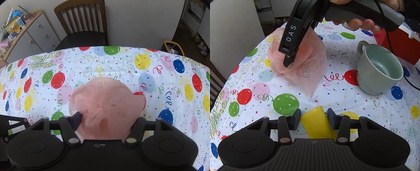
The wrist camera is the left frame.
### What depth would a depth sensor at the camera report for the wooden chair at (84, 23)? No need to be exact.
about 0.74 m

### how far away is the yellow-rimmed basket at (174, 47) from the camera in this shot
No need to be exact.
about 0.80 m

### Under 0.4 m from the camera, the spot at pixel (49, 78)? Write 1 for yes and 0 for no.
1

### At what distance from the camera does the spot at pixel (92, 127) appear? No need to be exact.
about 0.10 m

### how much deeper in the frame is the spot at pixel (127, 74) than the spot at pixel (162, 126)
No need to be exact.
about 0.13 m

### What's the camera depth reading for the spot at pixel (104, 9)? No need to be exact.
about 0.54 m

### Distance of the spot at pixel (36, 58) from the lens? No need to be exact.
about 0.28 m

